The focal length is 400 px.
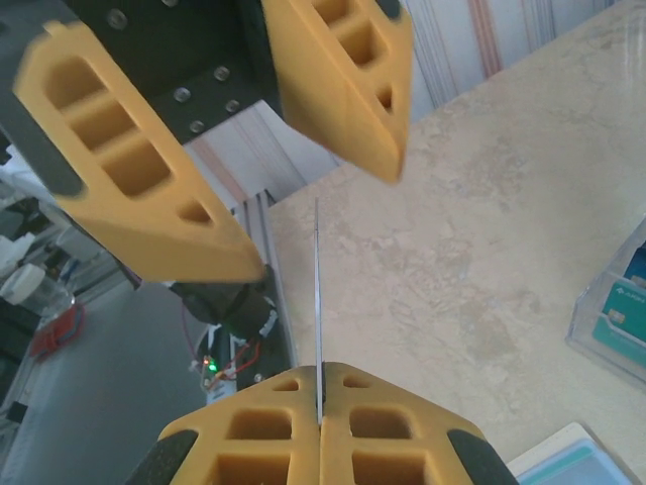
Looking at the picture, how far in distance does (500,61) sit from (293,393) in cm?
80.1

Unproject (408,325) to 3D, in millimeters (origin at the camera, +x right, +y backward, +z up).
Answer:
(94, -428, -92)

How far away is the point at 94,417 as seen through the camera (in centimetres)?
57.9

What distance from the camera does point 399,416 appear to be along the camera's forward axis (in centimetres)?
7.1

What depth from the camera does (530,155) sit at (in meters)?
0.51

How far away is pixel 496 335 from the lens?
0.38m

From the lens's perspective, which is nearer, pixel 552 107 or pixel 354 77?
pixel 354 77

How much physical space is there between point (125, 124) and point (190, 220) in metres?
0.03

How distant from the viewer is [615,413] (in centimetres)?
29.4

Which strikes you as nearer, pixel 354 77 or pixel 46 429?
pixel 354 77

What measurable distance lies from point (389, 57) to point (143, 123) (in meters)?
0.06

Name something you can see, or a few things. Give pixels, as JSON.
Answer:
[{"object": "clear case", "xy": [612, 312]}]

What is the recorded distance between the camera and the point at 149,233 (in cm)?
7.9

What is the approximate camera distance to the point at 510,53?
709 millimetres

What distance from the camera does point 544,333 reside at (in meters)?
0.36

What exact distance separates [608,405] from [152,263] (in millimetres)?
353

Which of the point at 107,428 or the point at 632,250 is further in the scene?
the point at 107,428

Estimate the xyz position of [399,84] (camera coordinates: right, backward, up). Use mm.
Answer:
(19, -96, 38)
